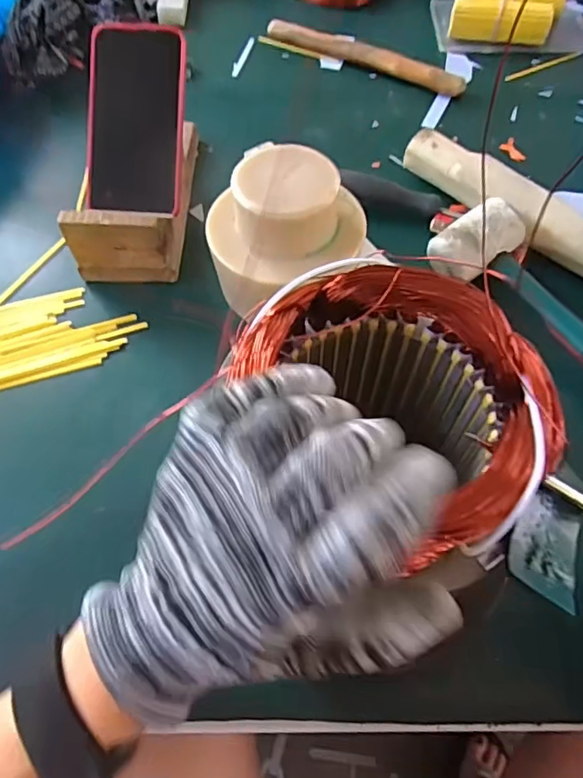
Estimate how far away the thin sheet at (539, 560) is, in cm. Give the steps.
Edge pixels: (542, 489), (573, 615)
Real span ≈ 5.2 cm
Apparent span = √((573 − 542)² + (615 − 489)²) = 130 px
Focal length ≈ 570 px
Depth = focal length × real span / apparent span = 570 × 5.2 / 130 = 22.8 cm
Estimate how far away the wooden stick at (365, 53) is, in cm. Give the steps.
Edge pixels: (269, 23), (466, 89)
Real span ≈ 24.2 cm
Apparent span = √((466 − 269)² + (89 − 23)²) = 208 px
Depth = focal length × real span / apparent span = 570 × 24.2 / 208 = 66.3 cm
